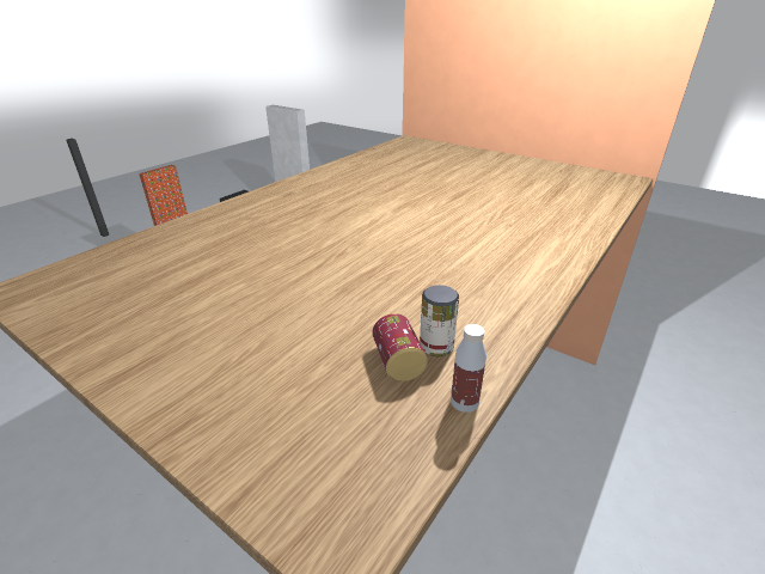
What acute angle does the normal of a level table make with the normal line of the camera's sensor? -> 58 deg
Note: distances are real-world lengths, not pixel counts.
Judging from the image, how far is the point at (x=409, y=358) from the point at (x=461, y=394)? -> 10.5cm
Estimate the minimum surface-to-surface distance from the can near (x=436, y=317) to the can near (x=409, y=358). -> 1.3cm
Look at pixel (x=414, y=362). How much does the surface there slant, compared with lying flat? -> 90 deg
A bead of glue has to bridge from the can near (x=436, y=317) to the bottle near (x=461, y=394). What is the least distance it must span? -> 8.8cm
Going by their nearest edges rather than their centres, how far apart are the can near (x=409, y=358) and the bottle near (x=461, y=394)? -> 5.8cm
